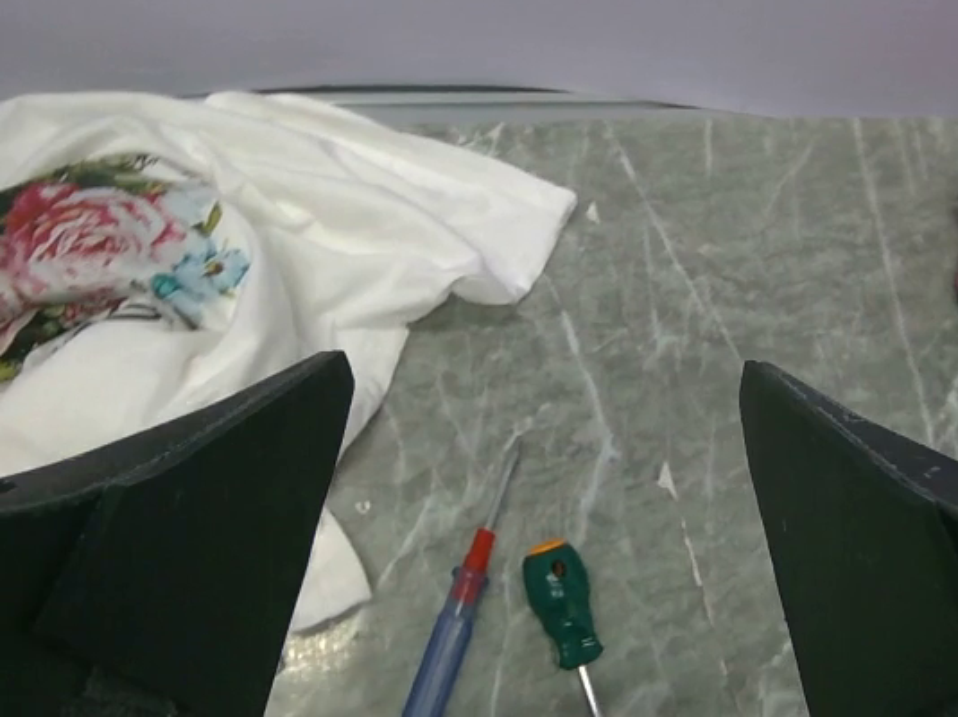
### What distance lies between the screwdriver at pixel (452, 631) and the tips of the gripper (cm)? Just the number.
25.9

